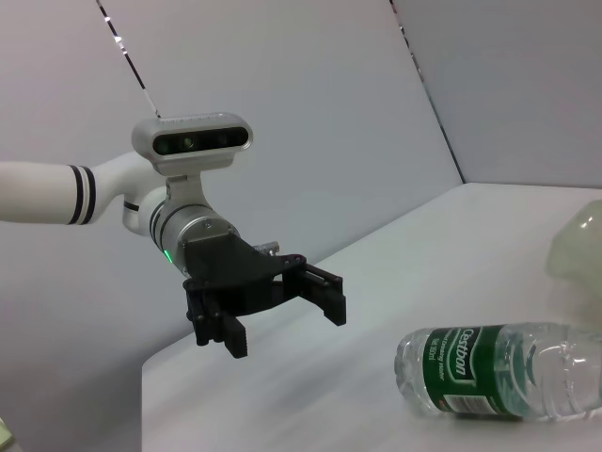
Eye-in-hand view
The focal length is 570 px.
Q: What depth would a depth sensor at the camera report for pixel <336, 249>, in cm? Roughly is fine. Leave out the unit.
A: 93
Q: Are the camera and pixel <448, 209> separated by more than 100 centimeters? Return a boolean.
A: false
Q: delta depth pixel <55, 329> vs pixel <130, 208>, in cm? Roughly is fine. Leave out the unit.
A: 28
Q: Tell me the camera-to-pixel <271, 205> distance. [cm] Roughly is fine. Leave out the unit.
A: 89
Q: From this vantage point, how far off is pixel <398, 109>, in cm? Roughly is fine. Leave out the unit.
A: 91
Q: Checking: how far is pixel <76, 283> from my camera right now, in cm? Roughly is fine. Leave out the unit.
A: 82
